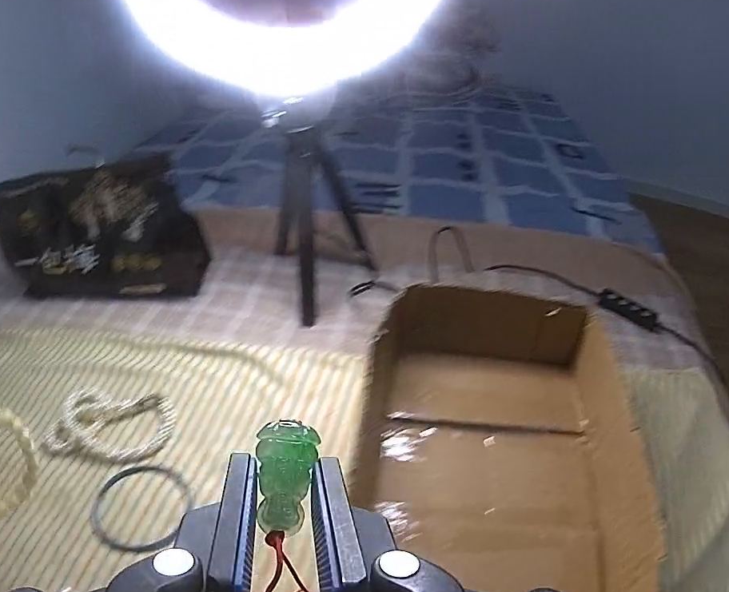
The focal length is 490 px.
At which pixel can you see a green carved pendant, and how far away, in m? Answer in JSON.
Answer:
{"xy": [286, 480], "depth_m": 0.119}

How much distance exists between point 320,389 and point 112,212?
0.274m

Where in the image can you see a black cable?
[627, 309]

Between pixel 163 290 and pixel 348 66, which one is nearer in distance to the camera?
pixel 348 66

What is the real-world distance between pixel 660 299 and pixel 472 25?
2.537 feet

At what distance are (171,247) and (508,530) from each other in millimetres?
386

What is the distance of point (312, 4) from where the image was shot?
34.1 centimetres

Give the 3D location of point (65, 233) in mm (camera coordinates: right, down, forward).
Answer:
(-311, -73, 450)

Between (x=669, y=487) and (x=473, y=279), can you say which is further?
(x=473, y=279)

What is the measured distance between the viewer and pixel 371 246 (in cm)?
56.6

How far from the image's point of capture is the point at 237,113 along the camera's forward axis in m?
1.124

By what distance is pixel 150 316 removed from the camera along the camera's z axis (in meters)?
0.459

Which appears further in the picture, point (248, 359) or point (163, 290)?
point (163, 290)

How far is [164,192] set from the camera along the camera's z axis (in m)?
0.433

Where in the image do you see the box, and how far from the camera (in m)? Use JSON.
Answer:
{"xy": [496, 464], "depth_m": 0.322}

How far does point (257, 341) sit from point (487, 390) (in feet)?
0.668

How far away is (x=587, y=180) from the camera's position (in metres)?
0.822

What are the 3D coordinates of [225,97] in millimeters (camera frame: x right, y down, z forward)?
(-330, -509, 1141)

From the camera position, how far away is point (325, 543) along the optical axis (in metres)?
0.086

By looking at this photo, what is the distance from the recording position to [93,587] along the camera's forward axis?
9.17 inches
